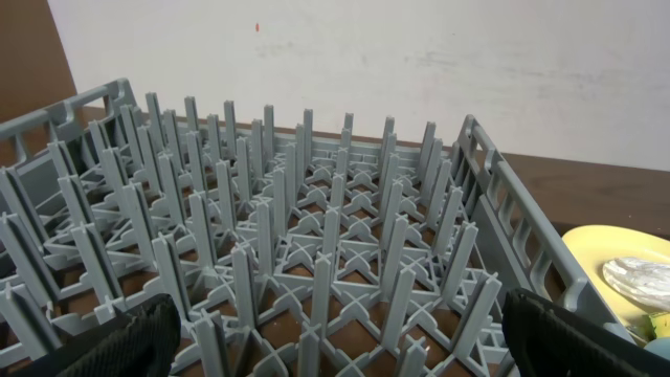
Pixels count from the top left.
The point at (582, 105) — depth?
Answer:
22.0 inches.
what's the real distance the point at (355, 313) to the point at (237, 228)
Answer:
Roughly 5.9 inches in a straight line.
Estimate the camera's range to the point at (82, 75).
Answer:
22.6 inches from the camera.
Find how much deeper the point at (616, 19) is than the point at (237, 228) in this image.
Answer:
The point at (616, 19) is farther by 5.8 inches.
